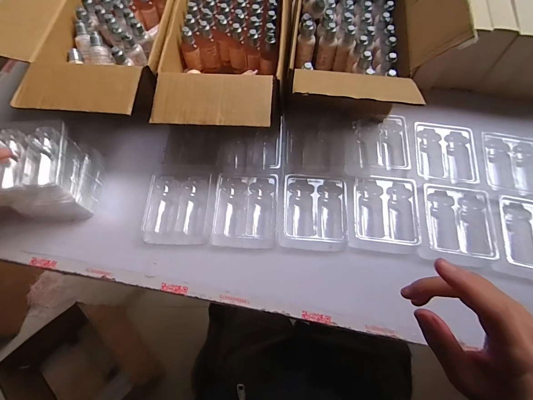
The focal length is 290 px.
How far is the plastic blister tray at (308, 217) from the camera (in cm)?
39.5
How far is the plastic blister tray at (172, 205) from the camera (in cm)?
40.0
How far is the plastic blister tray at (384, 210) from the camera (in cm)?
39.0
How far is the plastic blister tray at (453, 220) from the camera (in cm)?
38.1
